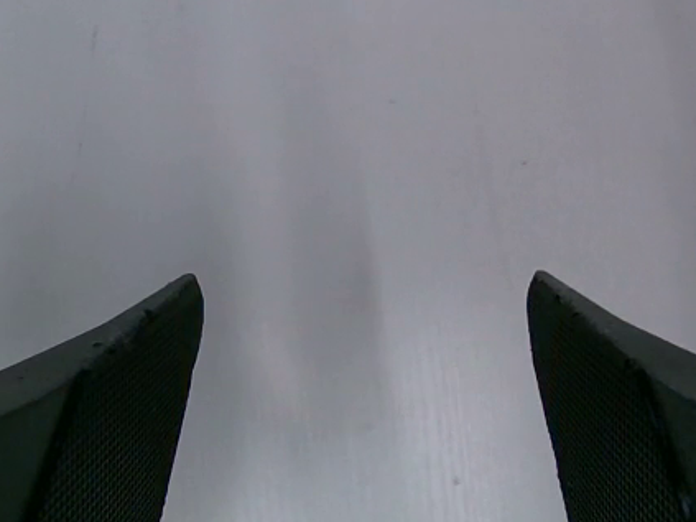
From the viewpoint of this photo, the point at (255,196) is 10.2 inches away.
From the viewpoint of this photo, the point at (2,132) is 9.4 inches away.
From the viewpoint of this photo, the point at (181,460) is 9.5 inches away.
From the viewpoint of this photo, the point at (532,112) is 11.4 inches away.
